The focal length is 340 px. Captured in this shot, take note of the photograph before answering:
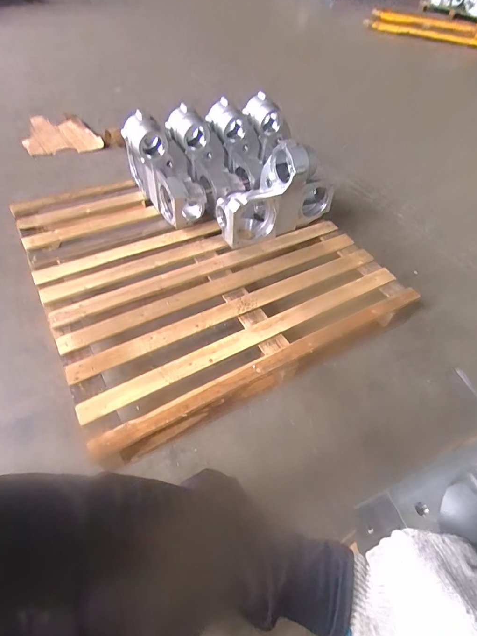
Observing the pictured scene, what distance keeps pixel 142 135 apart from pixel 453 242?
137.7cm

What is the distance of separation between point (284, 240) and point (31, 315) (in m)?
0.928

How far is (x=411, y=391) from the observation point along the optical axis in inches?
43.17

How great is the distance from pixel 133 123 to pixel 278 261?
66.7 centimetres

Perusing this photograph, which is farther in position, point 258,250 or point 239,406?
point 258,250

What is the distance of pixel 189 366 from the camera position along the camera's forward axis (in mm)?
942

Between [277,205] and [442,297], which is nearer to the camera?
[277,205]

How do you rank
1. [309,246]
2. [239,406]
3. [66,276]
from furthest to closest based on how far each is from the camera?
[309,246] > [66,276] > [239,406]

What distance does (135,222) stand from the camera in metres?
1.300

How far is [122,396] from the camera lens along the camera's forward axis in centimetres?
87.1

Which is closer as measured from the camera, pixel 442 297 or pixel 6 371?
pixel 6 371

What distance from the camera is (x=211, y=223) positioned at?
51.95 inches

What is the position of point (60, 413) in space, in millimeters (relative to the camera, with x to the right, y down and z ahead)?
(-522, 281, 995)

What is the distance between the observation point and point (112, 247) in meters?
1.221

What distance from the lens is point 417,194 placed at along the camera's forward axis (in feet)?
5.603

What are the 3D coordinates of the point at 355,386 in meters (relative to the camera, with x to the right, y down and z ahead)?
(0.389, 0.227, 1.121)

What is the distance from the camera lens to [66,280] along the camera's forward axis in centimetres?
111.8

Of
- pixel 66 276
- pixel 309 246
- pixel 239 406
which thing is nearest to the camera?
pixel 239 406

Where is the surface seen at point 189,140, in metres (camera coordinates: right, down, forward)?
(-0.183, -0.660, 1.261)

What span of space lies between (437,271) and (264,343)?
2.980ft

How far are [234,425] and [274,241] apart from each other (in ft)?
2.236

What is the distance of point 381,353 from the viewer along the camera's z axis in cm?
117.9

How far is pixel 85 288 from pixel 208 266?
16.08 inches
